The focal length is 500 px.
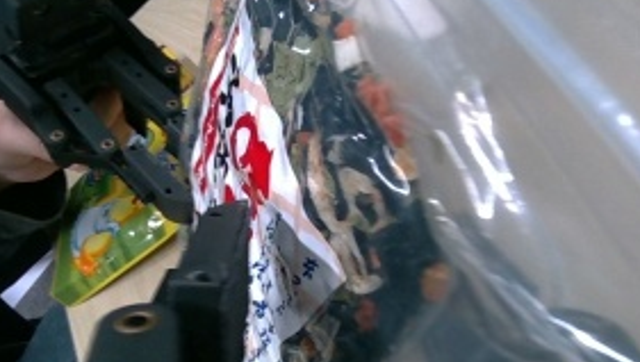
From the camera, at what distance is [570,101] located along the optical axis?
234mm

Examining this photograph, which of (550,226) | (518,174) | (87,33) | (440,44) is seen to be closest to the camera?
(550,226)

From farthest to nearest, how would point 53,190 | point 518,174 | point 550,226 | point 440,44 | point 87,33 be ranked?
point 53,190 > point 440,44 > point 87,33 > point 518,174 > point 550,226

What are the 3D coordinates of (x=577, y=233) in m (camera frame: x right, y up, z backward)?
(0.098, -0.020, -0.196)

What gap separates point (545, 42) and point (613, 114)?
0.199 ft

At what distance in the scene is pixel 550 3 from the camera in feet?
0.903

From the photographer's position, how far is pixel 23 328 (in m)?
0.604

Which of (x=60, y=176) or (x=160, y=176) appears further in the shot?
(x=60, y=176)

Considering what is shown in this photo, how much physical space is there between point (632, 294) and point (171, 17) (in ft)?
1.708

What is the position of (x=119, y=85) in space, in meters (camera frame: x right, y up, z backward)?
(-0.105, 0.050, -0.252)

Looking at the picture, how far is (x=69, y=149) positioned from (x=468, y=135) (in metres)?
0.190

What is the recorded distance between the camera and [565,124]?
22.8 centimetres

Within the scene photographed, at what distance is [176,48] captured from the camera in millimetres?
495

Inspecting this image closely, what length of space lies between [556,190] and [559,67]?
0.071m

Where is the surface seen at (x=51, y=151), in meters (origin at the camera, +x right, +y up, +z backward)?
(-0.124, 0.014, -0.220)

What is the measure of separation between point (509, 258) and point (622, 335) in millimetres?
46

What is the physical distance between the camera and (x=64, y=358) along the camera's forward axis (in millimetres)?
445

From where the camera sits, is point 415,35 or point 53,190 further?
point 53,190

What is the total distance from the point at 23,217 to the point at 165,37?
0.262 metres

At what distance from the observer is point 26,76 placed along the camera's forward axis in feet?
0.749

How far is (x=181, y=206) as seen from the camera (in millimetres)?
214

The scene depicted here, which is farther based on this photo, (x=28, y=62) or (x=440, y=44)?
(x=440, y=44)

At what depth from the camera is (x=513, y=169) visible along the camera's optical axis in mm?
226
